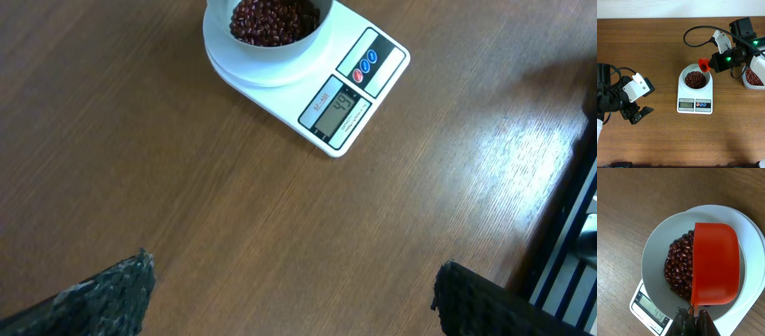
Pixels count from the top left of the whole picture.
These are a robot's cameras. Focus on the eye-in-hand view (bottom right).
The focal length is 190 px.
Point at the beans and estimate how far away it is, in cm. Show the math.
Location: (680, 267)
Opposite edges: (677, 294), (679, 237)
Apparent span = √((679 - 677)² + (294 - 237)²) = 57 px
Real span ≈ 7.2 cm
Distance = focal length · real span / apparent span = 190 · 7.2 / 57 = 24.0 cm
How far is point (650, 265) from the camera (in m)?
0.226
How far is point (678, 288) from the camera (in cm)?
23.6
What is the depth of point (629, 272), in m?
0.331
